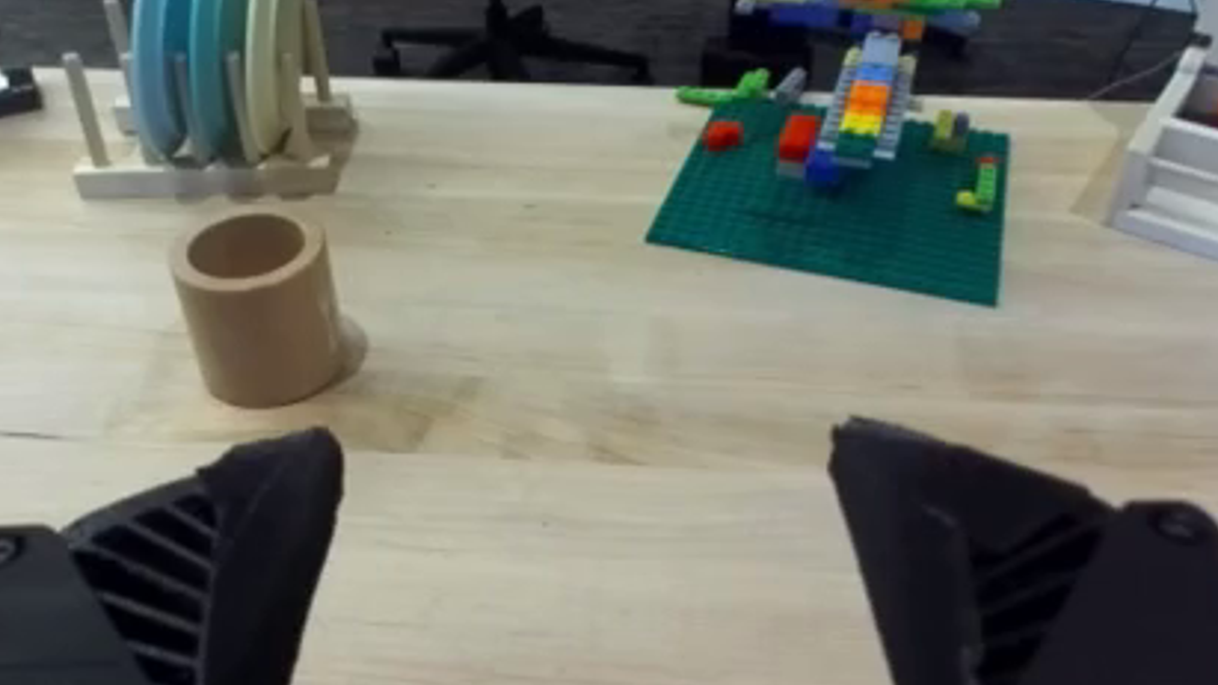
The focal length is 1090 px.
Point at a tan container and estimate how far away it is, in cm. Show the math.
Location: (274, 339)
Edges: (232, 209), (292, 401)
Size in the image = √((292 - 232)² + (401 - 209)²) = 201 px
Real size ≈ 7.9 cm
Distance from the camera = focal length · real size / size in the image = 1090 · 7.9 / 201 = 42.8 cm
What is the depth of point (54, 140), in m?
0.592
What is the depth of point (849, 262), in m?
0.499
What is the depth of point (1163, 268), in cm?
49.8
